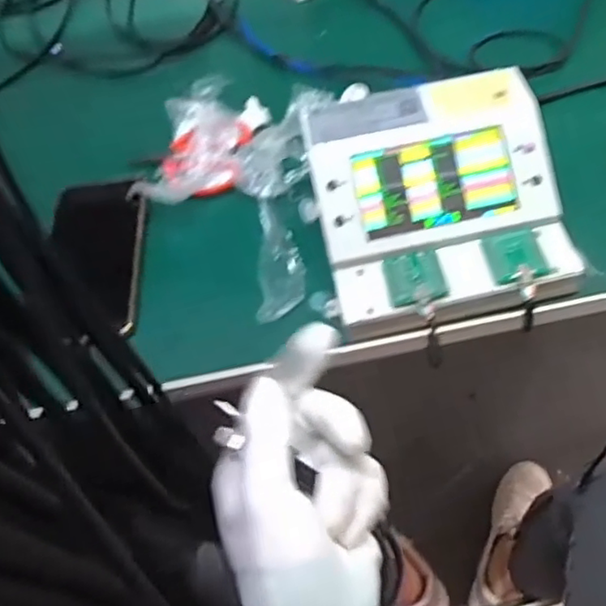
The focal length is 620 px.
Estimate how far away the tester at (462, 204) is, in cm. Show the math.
Edges: (320, 227), (556, 178)
Actual size: about 17.5 cm
Size in the image = sqrt((556 - 320)^2 + (227 - 178)^2) = 241 px
Depth = focal length * actual size / size in the image = 620 * 17.5 / 241 = 45.0 cm
